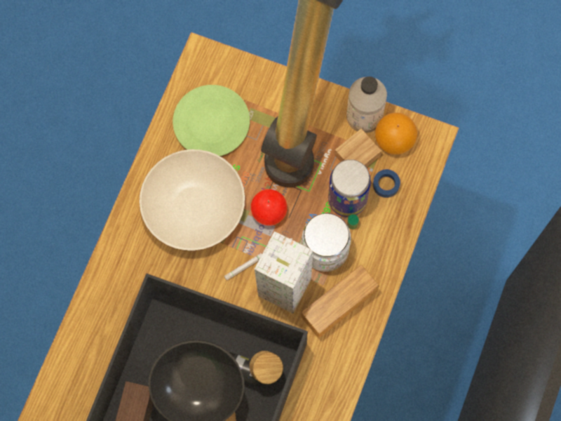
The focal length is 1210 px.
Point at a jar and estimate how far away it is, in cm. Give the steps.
Position in the image: (348, 188)
Edge pixels: (328, 185), (369, 190)
Size in pixels = √((369 − 328)² + (190 − 185)²) = 41 px
Actual size ≈ 7.3 cm
Distance from the camera = focal length × actual size / size in pixels = 1210 × 7.3 / 41 = 215.4 cm
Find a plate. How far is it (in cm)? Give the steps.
Position in the image: (211, 119)
Edge pixels: (174, 112), (248, 126)
Size in pixels = √((248 − 174)² + (126 − 112)²) = 75 px
Actual size ≈ 14.4 cm
Distance from the camera = focal length × actual size / size in pixels = 1210 × 14.4 / 75 = 232.3 cm
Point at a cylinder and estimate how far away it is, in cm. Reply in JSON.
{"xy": [353, 222], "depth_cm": 222.9}
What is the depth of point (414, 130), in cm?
224.8
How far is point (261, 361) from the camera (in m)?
2.11
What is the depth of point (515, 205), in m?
3.24
